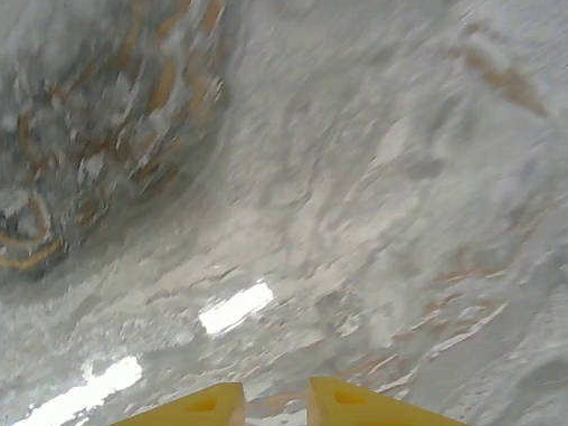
<question>Which one is closer up, the spot at (64,2) or the spot at (287,185)?</question>
<answer>The spot at (64,2).</answer>
<question>Tell me how far into the scene the spot at (348,171) sits, measured from the camera.</question>
<answer>5.4 inches.</answer>
<question>Give me the range from the camera to the spot at (72,8).</question>
<answer>3.9 inches.</answer>
<question>Give me the depth of the spot at (484,272).</question>
<answer>6.8 inches.</answer>
<question>What's the depth of the spot at (98,100) in this frame?</question>
<answer>4.2 inches.</answer>
<question>Checking: how far is the spot at (280,246) from my camera right now?</question>
<answer>5.3 inches.</answer>
